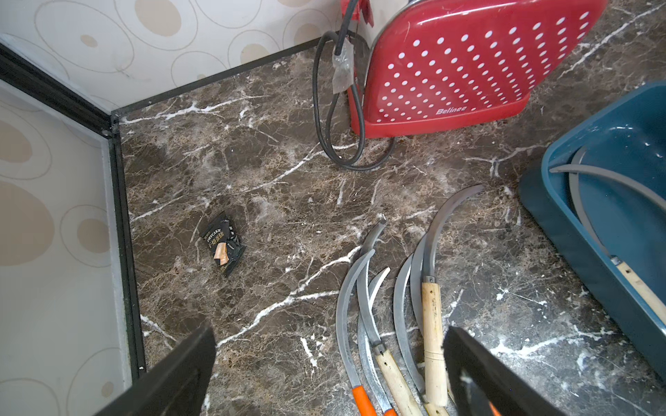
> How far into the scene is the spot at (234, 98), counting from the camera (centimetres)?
43.0 cm.
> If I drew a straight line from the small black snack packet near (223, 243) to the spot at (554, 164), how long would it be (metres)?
0.513 m.
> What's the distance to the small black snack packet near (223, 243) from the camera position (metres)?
0.343 m.
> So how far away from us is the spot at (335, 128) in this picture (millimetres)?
402 mm.
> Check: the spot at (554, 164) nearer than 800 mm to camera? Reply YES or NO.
YES.
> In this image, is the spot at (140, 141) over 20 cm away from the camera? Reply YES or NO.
YES.
